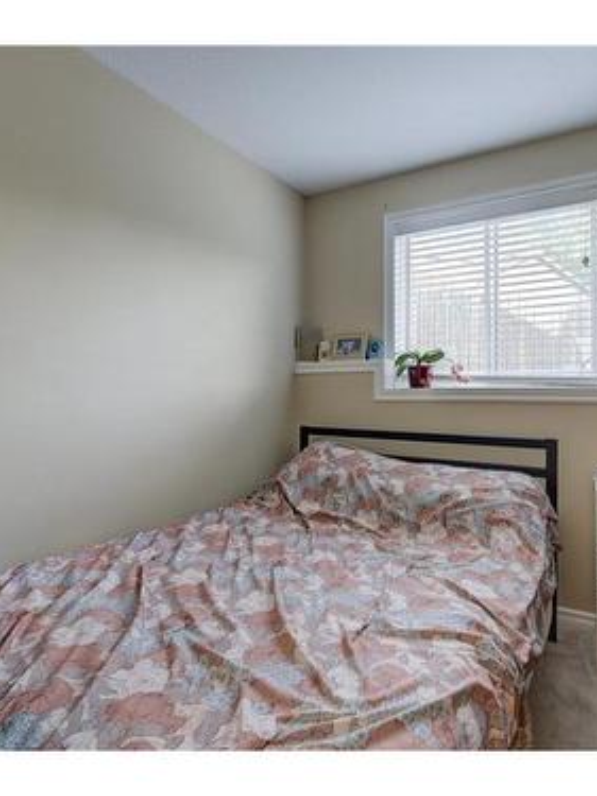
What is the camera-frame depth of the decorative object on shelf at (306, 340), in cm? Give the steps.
Edges: (308, 324), (308, 360)
Real span across the line of sight ≈ 24.6 cm
Span in the image = 360 − 324 = 36 px
Focal length ≈ 440 px
Distance = focal length × real span / span in the image = 440 × 24.6 / 36 = 300.7 cm
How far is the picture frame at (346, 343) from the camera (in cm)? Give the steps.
Edges: (329, 343), (367, 343)
Real span across the line of sight ≈ 24.9 cm
Span in the image = 367 − 329 = 38 px
Distance = focal length × real span / span in the image = 440 × 24.9 / 38 = 288.3 cm
